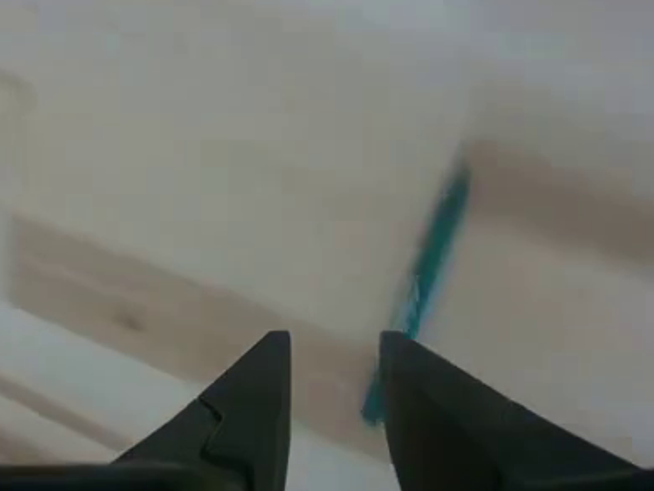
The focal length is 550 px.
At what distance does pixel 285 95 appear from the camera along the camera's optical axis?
0.586 feet

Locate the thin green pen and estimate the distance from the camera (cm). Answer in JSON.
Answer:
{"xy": [420, 291], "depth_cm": 18.2}

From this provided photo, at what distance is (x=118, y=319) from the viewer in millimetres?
208

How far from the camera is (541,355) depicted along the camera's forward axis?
178 millimetres

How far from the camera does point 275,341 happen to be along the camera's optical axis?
3.94 inches

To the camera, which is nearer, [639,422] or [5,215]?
[639,422]

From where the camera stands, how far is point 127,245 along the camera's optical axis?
0.201 meters

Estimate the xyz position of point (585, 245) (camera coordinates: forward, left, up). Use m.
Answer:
(0.169, -0.076, 0.000)

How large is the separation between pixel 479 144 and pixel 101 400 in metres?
0.174

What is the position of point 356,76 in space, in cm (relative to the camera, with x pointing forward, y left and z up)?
(17.3, -0.9, 5.2)

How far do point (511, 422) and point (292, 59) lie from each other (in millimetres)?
138

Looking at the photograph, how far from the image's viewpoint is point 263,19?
17.5 cm

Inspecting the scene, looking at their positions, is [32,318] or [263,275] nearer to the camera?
[263,275]

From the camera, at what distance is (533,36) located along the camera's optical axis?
161mm

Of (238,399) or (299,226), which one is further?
(299,226)

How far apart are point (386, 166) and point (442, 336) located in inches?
2.30

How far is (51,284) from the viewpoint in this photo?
21.2cm

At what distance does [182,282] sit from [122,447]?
0.263 feet
